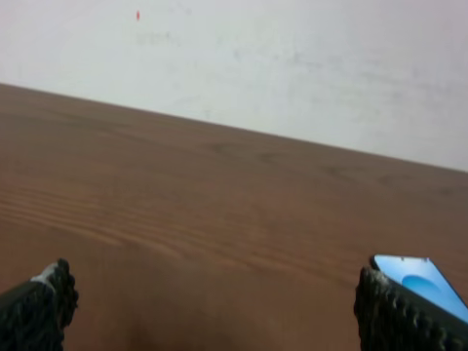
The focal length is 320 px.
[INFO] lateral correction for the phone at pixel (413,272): right
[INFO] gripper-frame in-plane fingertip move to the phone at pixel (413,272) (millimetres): right by 211, down by 170
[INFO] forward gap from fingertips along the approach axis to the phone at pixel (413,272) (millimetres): 188
